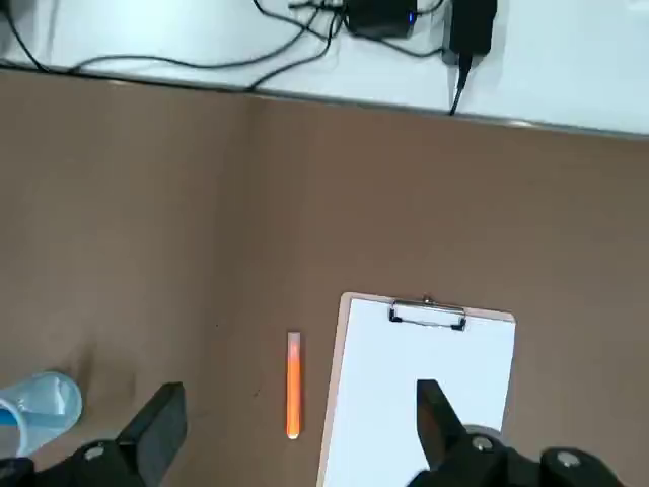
Distance of the spot at pixel (x=35, y=360) from the lens? about 0.508 m
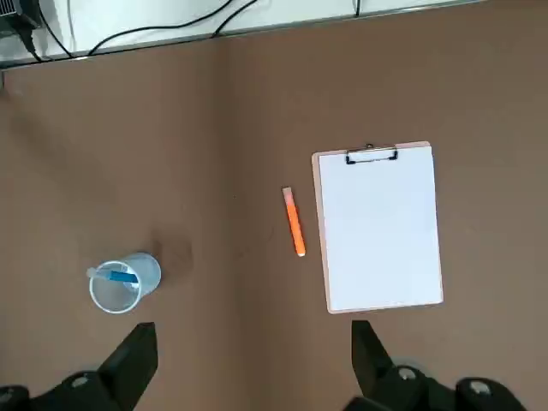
Distance of the spot at pixel (x=261, y=169) from the lens? about 0.633 m
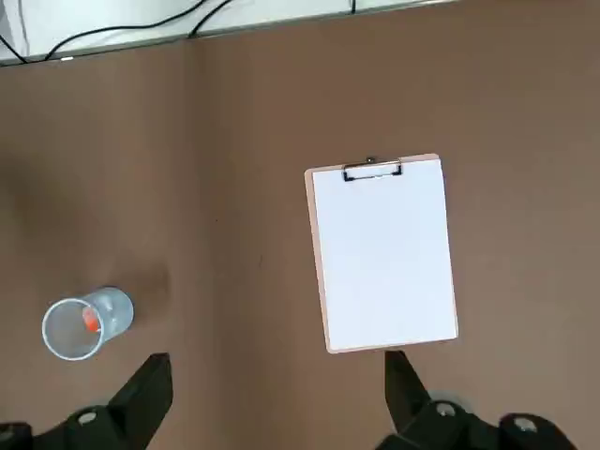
Distance of the spot at pixel (x=545, y=249) from the lens? about 0.599 m
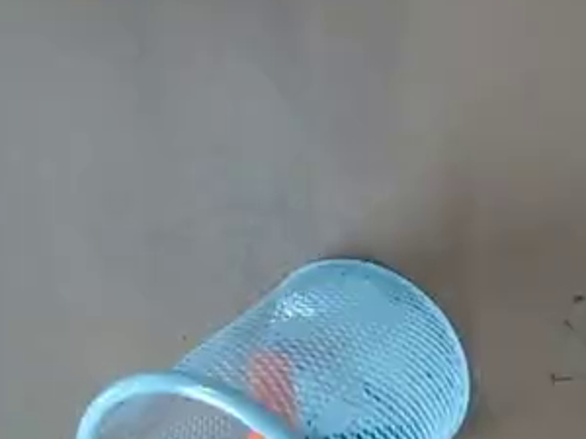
Distance of the spot at pixel (x=418, y=406) from the lens? about 0.220 m
